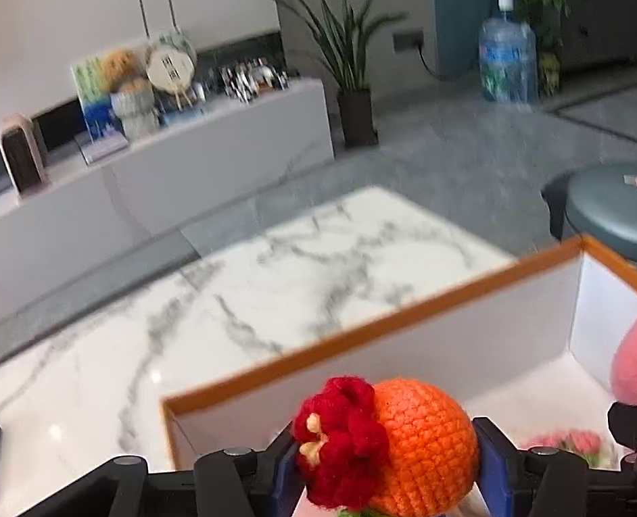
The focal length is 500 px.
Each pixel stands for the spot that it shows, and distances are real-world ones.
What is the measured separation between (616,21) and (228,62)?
6.756 ft

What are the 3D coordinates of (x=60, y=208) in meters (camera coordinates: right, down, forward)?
(-0.738, -0.156, 1.304)

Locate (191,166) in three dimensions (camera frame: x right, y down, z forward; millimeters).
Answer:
(-388, -280, 1481)

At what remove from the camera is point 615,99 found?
2.048 metres

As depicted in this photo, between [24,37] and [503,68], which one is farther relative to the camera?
[503,68]

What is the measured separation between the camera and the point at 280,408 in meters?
0.271

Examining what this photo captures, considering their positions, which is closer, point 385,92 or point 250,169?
point 250,169

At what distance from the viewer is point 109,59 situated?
4.501 feet

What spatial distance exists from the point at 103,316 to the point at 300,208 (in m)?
1.018

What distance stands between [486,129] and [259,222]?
968 mm

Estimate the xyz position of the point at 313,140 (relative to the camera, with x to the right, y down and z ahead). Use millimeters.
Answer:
(-23, -396, 1677)

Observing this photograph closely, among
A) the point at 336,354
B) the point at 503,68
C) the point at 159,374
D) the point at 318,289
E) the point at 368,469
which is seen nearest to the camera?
the point at 368,469

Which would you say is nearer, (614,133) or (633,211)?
(633,211)

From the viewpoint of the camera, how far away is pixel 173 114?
1.492 metres

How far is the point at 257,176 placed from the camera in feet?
5.320

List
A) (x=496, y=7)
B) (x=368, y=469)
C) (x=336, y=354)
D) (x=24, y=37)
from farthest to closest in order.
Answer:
(x=496, y=7)
(x=24, y=37)
(x=336, y=354)
(x=368, y=469)

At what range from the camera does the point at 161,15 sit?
146.2 centimetres

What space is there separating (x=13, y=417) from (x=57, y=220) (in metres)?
1.038

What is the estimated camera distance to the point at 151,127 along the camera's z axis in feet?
4.782

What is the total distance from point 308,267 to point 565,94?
2.147m

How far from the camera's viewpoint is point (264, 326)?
1.493ft

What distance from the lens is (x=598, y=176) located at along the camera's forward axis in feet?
1.950

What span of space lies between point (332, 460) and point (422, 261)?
0.408 m
